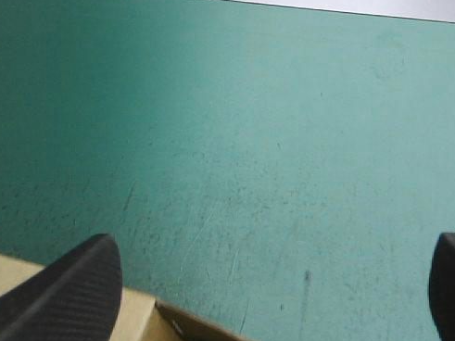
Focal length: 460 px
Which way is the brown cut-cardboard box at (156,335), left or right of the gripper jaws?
Left
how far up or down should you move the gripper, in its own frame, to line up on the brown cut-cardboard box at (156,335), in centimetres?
Down by 12 centimetres
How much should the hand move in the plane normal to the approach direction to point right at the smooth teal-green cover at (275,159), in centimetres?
Right by 1 centimetre and down by 12 centimetres
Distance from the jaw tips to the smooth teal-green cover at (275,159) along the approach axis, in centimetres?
37 centimetres
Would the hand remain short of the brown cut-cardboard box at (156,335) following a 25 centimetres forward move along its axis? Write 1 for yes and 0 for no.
0
